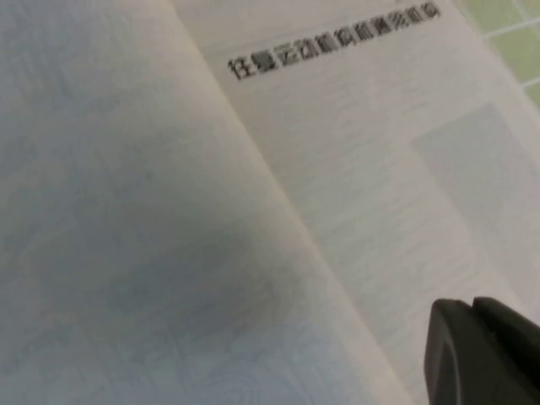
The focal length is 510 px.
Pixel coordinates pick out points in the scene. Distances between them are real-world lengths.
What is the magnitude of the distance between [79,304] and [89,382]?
0.089 ft

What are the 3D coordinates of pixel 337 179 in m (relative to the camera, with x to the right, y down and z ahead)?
(0.035, -0.015, 0.251)

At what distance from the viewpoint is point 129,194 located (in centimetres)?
19.5

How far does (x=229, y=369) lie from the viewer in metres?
0.182

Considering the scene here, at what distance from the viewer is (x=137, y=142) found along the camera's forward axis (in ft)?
0.661

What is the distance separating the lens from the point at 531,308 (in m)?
0.256

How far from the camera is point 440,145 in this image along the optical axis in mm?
289

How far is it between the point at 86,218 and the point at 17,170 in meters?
0.033

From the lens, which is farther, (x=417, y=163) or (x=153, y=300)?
(x=417, y=163)

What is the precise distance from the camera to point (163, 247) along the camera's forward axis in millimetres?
192

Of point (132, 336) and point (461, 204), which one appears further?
point (461, 204)

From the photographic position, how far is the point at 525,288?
0.855ft

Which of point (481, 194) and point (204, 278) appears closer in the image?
point (204, 278)

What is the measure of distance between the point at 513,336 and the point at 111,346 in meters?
0.134

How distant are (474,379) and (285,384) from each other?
0.115m

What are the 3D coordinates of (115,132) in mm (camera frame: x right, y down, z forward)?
(-60, -30, 201)

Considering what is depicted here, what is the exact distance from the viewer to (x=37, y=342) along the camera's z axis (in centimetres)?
17.7

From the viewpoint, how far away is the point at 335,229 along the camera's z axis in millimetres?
237

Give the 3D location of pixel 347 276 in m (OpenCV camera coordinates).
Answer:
(0.036, 0.030, 0.228)

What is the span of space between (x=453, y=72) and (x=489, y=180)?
0.250ft

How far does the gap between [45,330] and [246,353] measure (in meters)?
0.071
